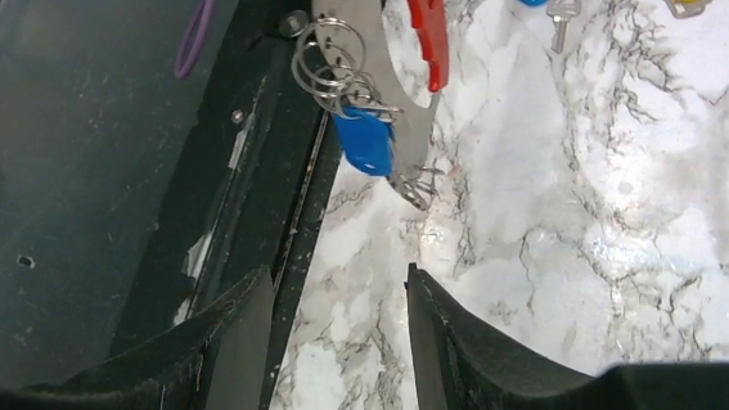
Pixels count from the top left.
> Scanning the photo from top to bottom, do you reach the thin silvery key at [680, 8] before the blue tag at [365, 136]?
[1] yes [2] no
[1] yes
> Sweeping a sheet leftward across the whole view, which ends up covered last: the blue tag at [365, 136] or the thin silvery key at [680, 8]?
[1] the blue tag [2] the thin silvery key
[1] the blue tag
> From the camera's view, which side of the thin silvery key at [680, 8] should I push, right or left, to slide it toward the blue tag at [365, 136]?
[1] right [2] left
[1] right
